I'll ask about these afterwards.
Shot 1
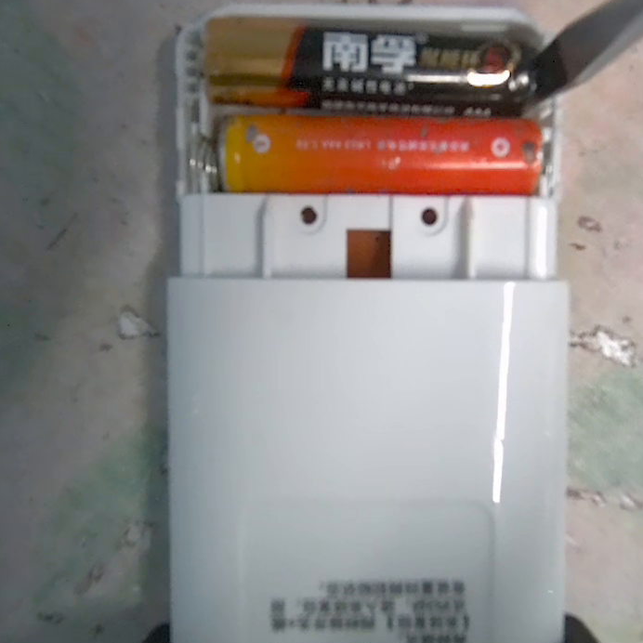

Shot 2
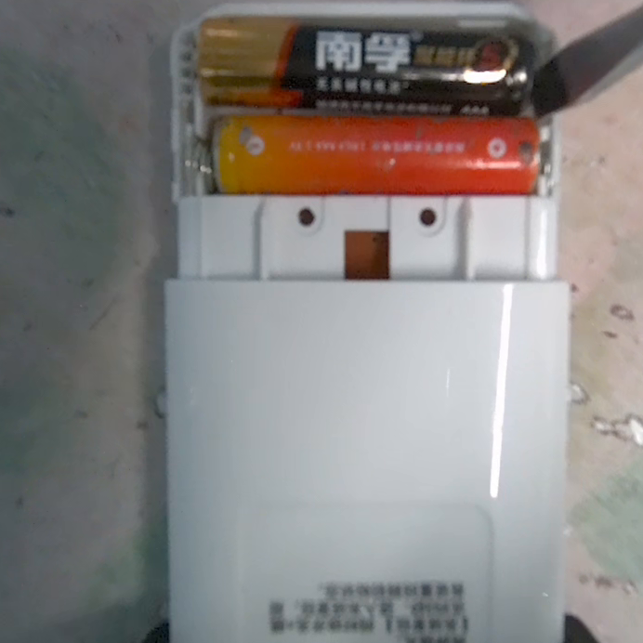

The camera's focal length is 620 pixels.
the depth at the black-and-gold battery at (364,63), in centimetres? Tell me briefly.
Maybe 8.2cm.

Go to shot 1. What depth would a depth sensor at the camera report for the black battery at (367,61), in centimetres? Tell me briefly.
8.1cm or so.

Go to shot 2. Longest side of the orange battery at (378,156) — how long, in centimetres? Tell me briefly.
Roughly 4.4cm.

